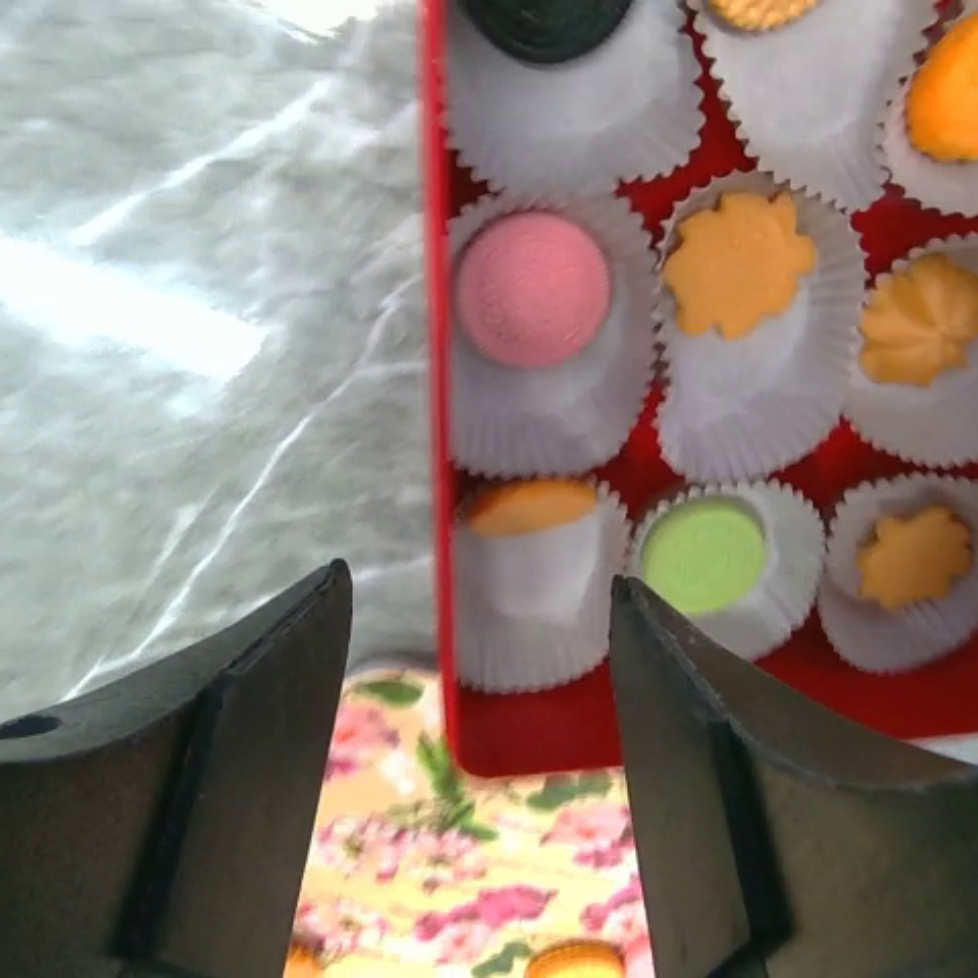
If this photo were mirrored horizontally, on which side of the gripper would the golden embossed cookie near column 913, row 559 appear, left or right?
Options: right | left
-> left
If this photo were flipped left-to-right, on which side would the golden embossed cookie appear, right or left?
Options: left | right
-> left
